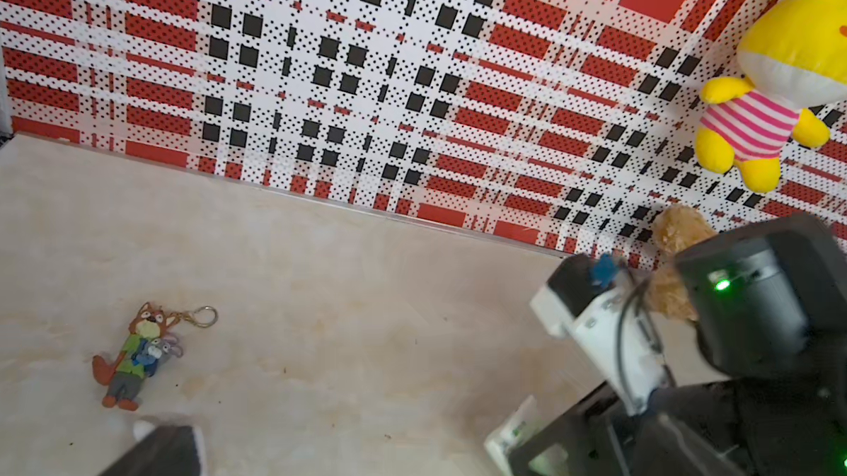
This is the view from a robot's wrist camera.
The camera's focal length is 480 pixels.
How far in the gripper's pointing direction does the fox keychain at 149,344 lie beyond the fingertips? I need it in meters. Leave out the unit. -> 0.210
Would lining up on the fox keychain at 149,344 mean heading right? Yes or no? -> No.
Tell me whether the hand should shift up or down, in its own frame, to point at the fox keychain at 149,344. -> down
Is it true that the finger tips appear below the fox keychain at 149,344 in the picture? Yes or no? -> Yes.
